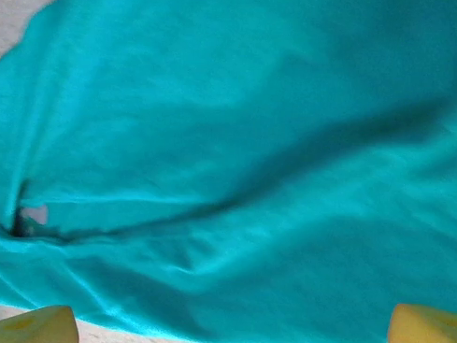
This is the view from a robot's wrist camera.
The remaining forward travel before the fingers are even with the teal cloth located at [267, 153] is 8.4 centimetres.
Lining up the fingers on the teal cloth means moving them 1.6 centimetres to the right and 1.4 centimetres up.
